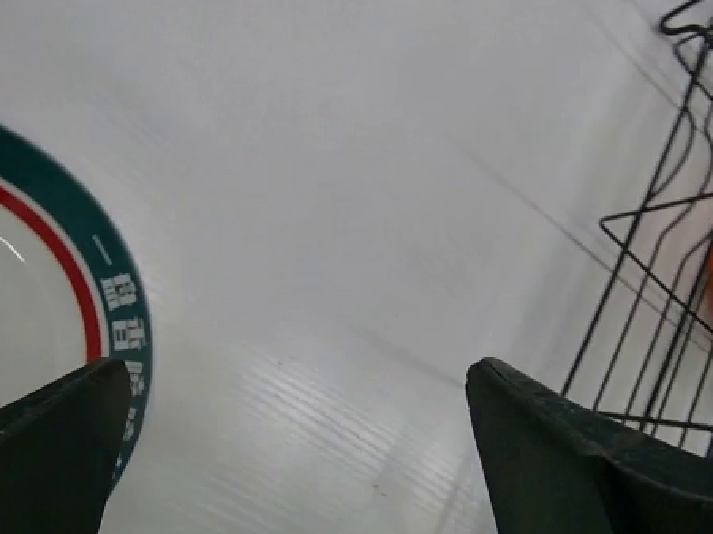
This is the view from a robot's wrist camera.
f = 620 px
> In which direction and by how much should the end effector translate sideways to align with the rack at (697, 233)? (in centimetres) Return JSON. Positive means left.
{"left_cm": -26.7}
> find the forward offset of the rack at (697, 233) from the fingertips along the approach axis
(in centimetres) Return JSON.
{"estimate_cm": 22.3}
